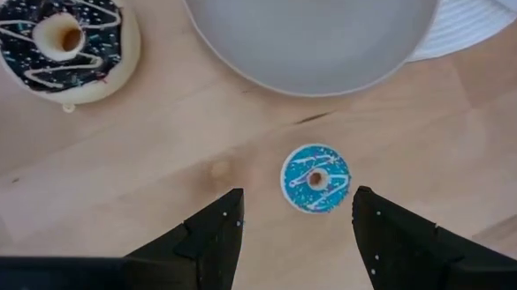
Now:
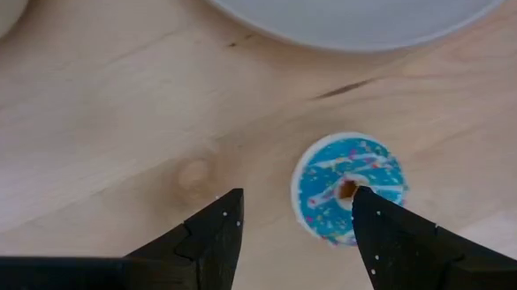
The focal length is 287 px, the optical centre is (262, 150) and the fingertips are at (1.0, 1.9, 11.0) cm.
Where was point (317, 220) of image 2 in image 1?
[295, 194]
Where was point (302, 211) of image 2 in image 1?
[286, 189]
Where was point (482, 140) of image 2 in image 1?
[404, 149]
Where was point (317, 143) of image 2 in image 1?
[296, 149]
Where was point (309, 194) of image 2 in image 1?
[290, 179]
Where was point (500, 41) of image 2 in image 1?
[411, 88]
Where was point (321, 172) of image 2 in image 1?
[297, 165]
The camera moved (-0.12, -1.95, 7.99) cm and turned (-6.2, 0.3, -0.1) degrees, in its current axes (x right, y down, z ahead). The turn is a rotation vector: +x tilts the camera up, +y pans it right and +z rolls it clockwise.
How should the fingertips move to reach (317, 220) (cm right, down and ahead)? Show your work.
In image 1: (295, 194)
Lens distortion: small
With the camera's turn undone = (295, 194) rotated by (6.2, -0.3, 0.1) degrees = (293, 163)
Shift in y = 163 - 220 = -57 px
Pixels from centre = 163 - 150 = 13 px
Depth = (focal length * move down - pixels from centre * move ahead) / shift = (287 * (-1.95) - 13 * 7.99) / (-57) = (-559.65 - 103.87) / (-57) = -663.52 / (-57) = 11.6 cm
Right of the camera = (x - centre x) * depth / focal length = (317 - 262) * 11.6 / 287 = 2.2 cm
Down from the camera = (y - centre y) * depth / focal length = (220 - 150) * 11.6 / 287 = 2.8 cm
From the fingertips = (right, down, depth) - fingertips = (2.2, 2.8, 11.6) - (1.0, 1.9, 11.0) = (1.2, 0.9, 0.6) cm
Is that point where the fingertips would close? maybe
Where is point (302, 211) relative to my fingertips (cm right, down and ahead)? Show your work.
In image 1: (286, 189)
Lens distortion: small
With the camera's turn undone = (286, 189) rotated by (6.2, -0.3, 0.1) degrees = (284, 158)
Shift in y = 158 - 211 = -53 px
Pixels from centre = 158 - 150 = 8 px
Depth = (focal length * move down - pixels from centre * move ahead) / shift = (287 * (-1.95) - 8 * 7.99) / (-53) = (-559.65 - 63.92) / (-53) = -623.57 / (-53) = 11.8 cm
Right of the camera = (x - centre x) * depth / focal length = (302 - 262) * 11.8 / 287 = 1.6 cm
Down from the camera = (y - centre y) * depth / focal length = (211 - 150) * 11.8 / 287 = 2.5 cm
From the fingertips = (right, down, depth) - fingertips = (1.6, 2.5, 11.8) - (1.0, 1.9, 11.0) = (0.6, 0.6, 0.8) cm
Is that point where the fingertips would close? maybe
